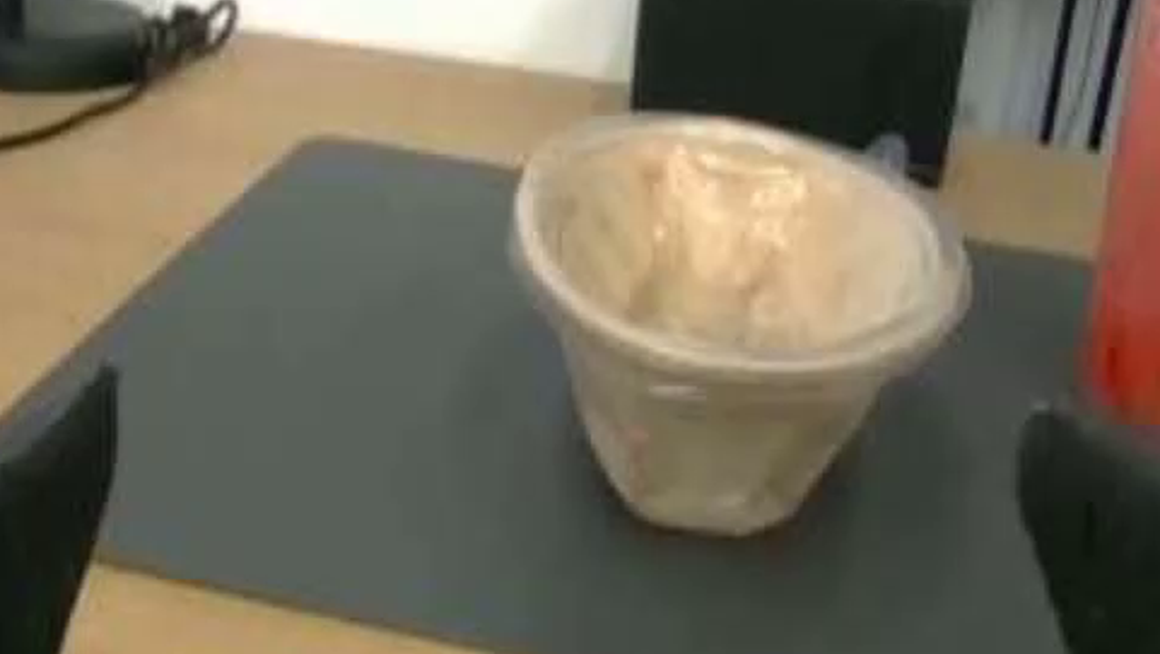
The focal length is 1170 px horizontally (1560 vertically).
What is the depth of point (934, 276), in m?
0.388
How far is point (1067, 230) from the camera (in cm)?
67.6
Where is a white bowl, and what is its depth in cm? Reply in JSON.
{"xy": [736, 278], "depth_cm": 47.0}
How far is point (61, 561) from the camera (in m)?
0.116
